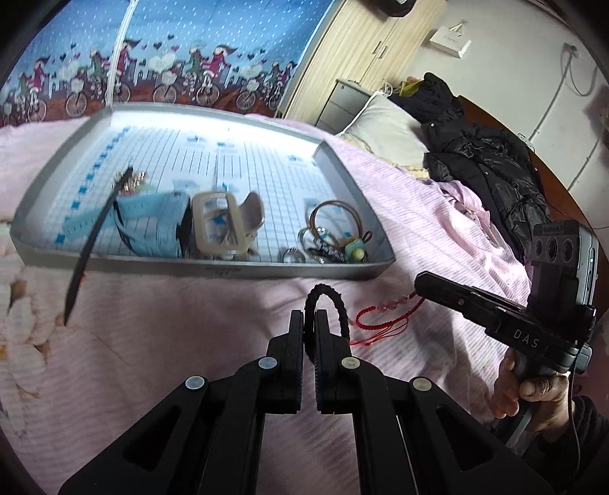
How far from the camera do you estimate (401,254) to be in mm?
285

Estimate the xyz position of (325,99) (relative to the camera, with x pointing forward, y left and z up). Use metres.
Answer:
(1.046, -0.104, 0.845)

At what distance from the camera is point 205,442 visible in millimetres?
49

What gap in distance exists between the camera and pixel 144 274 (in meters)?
0.132

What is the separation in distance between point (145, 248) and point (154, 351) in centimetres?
6.2

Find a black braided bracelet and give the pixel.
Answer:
(338, 305)

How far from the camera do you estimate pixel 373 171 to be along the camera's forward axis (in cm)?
40.2

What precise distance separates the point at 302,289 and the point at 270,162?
0.620 feet

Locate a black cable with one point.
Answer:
[82, 261]

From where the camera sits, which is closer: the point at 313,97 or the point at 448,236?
the point at 448,236

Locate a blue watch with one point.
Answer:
(151, 225)

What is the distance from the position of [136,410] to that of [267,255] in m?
0.154

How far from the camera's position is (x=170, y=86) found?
560mm

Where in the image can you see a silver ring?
[291,255]

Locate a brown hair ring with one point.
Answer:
(334,214)

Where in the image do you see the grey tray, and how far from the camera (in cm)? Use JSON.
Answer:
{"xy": [228, 272], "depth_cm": 15.0}

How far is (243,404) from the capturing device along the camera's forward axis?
56 millimetres

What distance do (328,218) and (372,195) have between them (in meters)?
0.109

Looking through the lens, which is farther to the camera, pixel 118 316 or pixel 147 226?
pixel 147 226

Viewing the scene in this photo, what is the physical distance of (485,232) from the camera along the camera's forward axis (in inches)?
20.58

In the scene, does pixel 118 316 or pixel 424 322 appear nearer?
pixel 118 316

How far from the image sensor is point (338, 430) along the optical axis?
0.117 metres

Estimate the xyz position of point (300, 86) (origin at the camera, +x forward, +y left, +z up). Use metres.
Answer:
(0.928, 0.030, 0.836)
